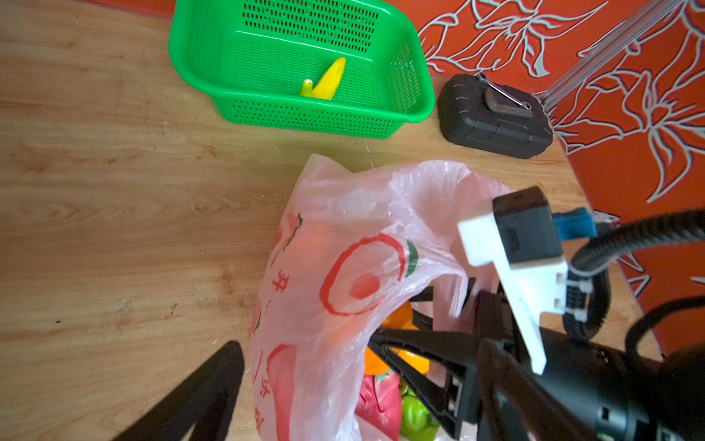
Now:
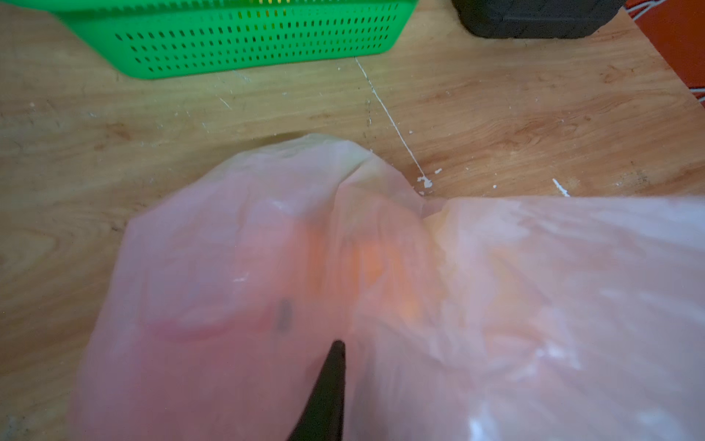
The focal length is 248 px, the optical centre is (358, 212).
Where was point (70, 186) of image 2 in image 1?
[177, 176]
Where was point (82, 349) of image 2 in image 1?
[167, 272]
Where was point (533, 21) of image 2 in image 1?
[486, 142]
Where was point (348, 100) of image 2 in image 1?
[353, 164]
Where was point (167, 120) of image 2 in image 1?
[240, 150]
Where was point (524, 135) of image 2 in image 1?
hidden
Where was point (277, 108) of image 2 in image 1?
[307, 158]
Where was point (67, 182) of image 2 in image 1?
[176, 174]
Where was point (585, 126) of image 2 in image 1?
hidden
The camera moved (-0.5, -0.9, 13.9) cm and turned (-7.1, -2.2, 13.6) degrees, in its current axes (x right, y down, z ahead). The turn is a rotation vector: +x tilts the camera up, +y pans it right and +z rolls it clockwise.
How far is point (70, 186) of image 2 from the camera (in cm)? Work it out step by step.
In image 1: (177, 176)
Lens distortion: small
With the camera's turn undone = (177, 176) rotated by (7.1, 2.2, -13.6) degrees = (182, 188)
Shift in x = 182 - 70 = 112 px
Pixels from centre = 182 - 358 = -176 px
Depth = (focal length · move right - pixels from centre · move ahead) / shift = (248 · (-0.5) - (-176) · 13.9) / 112 = (-124 - (-2446.4)) / 112 = 2322.4 / 112 = 20.7 cm
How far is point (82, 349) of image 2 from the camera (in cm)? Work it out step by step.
In image 1: (167, 272)
Lens distortion: small, but non-square pixels can throw off triangulation
Depth by eye ≈ 17.1 cm
